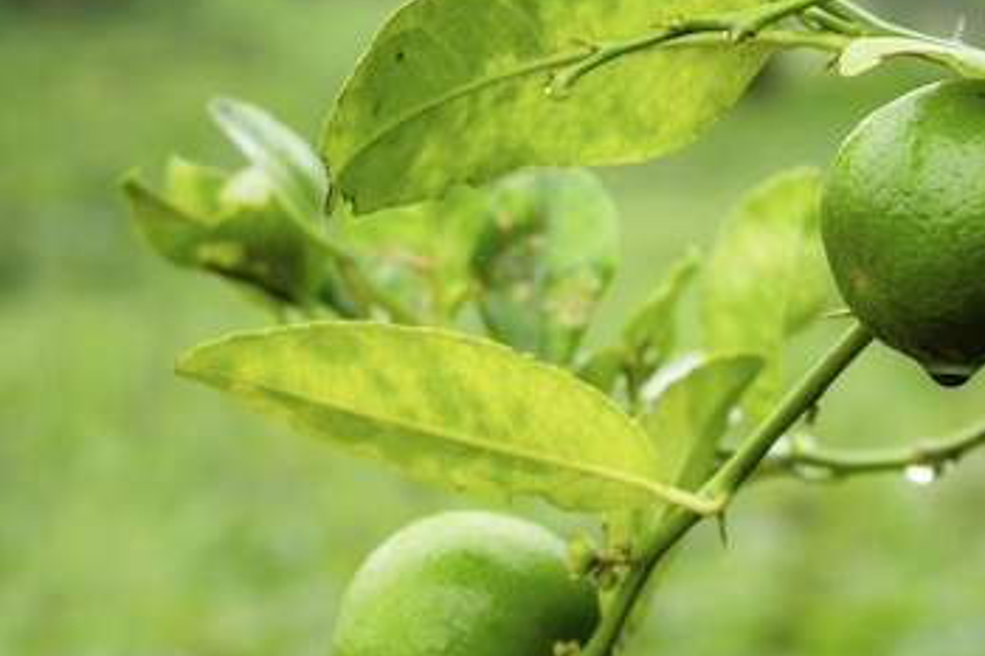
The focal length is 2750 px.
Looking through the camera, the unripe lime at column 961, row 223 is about 0.405 meters away.
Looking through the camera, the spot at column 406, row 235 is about 0.577 meters away.
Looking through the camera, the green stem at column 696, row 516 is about 0.460 meters away.
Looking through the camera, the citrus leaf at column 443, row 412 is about 0.446 meters away.
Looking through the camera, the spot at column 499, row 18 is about 0.423 meters away.
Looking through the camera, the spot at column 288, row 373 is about 0.436 meters away.
